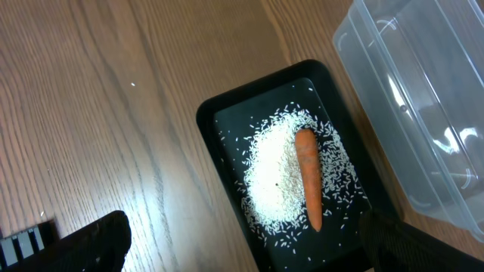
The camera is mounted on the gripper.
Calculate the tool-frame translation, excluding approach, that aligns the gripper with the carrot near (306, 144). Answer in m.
0.083 m to the right, then 0.081 m down
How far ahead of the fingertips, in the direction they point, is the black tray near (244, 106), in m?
~0.266 m
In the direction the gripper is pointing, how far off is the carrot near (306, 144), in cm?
~21.7 cm
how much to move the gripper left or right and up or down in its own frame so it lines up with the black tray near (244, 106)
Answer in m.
0.001 m to the right, then 0.044 m down
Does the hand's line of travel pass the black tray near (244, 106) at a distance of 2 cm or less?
No
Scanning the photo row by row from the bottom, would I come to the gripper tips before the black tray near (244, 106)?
Yes
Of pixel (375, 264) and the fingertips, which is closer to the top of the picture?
The fingertips
